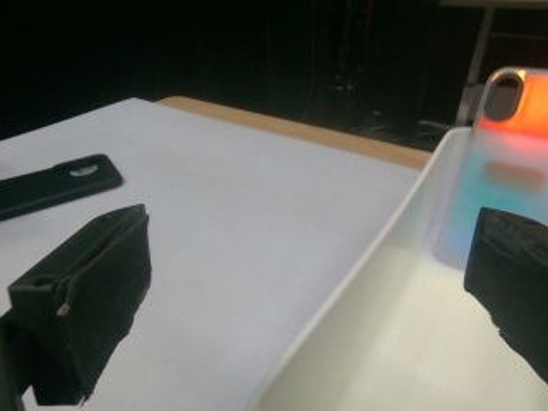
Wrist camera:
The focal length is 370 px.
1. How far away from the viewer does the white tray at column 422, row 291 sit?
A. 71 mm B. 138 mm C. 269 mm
C.
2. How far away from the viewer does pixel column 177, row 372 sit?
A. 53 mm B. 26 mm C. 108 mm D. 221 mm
D.
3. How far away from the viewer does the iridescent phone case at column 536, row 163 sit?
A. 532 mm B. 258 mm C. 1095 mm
B.
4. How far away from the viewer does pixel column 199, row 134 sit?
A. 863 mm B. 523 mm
B.
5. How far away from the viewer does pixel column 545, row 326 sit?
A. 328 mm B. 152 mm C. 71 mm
C.
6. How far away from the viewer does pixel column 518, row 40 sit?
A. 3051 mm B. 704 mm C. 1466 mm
C.
